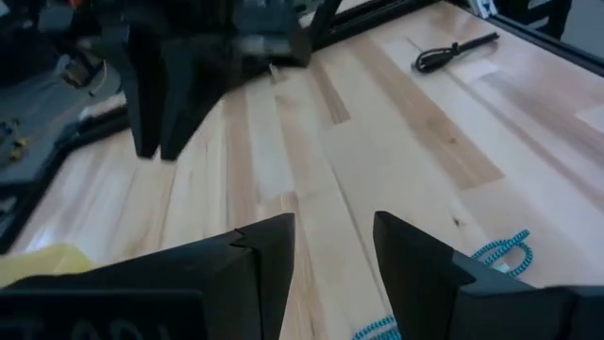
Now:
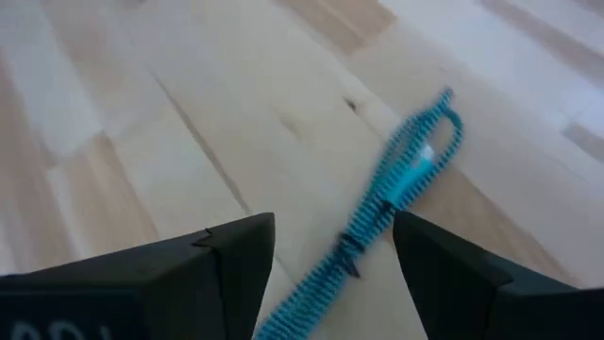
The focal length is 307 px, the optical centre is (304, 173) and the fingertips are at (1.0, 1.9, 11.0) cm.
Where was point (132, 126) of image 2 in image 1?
[312, 193]
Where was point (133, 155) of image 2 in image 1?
[309, 211]
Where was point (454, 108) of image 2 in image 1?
[527, 243]
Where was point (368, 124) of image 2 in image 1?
[465, 237]
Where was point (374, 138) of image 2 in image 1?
[466, 247]
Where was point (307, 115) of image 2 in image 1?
[424, 220]
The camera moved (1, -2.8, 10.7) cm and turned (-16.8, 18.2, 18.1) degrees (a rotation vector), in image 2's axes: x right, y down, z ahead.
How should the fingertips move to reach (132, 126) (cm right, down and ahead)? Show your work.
Same point in image 1: (312, 193)
Lens distortion: small
Corrected for the turn = (312, 193) rotated by (16.8, -18.2, -18.1) degrees = (203, 114)
Disparity in x = 203 - 132 = 71 px
Pixels from centre = 203 - 304 = -101 px
Depth = (focal length · move right - pixels from centre · move ahead) / disparity = (307 · 1 - (-101) · 10.7) / 71 = (307 - (-1080.7)) / 71 = 1387.7 / 71 = 19.5 cm
Right of the camera ≈ -11.0 cm
Down from the camera ≈ -3.1 cm
Offset = (right, down, depth) - fingertips = (-11.0, -3.1, 19.5) - (1.0, 1.9, 11.0) = (-12.0, -5.0, 8.5) cm
Between the fingers? no
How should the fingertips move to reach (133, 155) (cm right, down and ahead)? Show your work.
Same point in image 1: (309, 211)
Lens distortion: small
Corrected for the turn = (309, 211) rotated by (16.8, -18.2, -18.1) degrees = (207, 133)
Disparity in x = 207 - 133 = 74 px
Pixels from centre = 207 - 304 = -97 px
Depth = (focal length · move right - pixels from centre · move ahead) / disparity = (307 · 1 - (-97) · 10.7) / 74 = (307 - (-1037.9)) / 74 = 1344.9 / 74 = 18.2 cm
Right of the camera ≈ -10.3 cm
Down from the camera ≈ -1.1 cm
Offset = (right, down, depth) - fingertips = (-10.3, -1.1, 18.2) - (1.0, 1.9, 11.0) = (-11.3, -3.0, 7.2) cm
Between the fingers? no
